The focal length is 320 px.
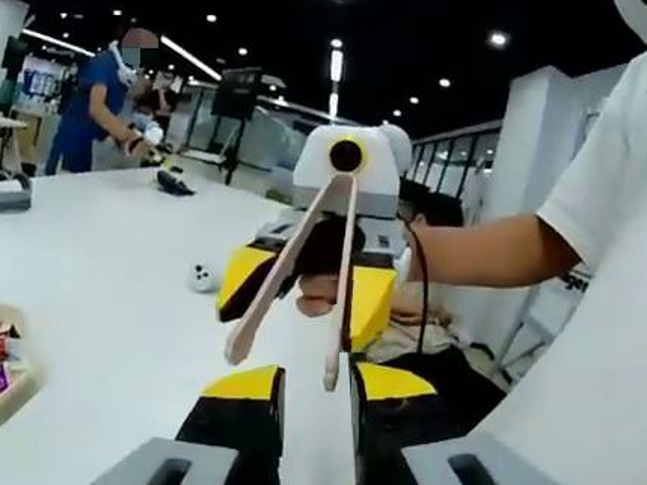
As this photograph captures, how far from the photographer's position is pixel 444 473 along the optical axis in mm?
50

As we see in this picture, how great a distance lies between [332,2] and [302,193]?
3.760m

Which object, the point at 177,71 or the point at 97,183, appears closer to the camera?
the point at 97,183

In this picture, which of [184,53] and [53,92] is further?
[184,53]

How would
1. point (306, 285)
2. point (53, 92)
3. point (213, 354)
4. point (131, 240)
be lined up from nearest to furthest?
point (306, 285)
point (213, 354)
point (131, 240)
point (53, 92)

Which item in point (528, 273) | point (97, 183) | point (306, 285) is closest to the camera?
point (306, 285)

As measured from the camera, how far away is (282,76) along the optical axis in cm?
568.0

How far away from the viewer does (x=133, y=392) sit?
31.3 cm

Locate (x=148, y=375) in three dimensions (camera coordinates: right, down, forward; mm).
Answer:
(-229, 183, 353)

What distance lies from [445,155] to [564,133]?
3.715m

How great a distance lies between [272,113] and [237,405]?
6.381 metres

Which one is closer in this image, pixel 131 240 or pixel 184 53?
pixel 131 240

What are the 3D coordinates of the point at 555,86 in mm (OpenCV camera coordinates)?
(2007, -1266, 1945)

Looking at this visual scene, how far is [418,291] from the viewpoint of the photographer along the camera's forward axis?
1245 millimetres

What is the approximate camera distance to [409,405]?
7.9cm

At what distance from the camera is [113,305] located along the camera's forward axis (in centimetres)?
45.3

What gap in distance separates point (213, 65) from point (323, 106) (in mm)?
2376

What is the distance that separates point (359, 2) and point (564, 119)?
2.414 metres

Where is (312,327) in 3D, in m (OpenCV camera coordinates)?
(-0.021, 0.175, 0.641)

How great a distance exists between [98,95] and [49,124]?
3247 mm

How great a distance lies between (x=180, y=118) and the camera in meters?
5.250

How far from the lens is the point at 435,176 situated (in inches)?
228.30

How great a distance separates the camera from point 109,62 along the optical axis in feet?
3.483
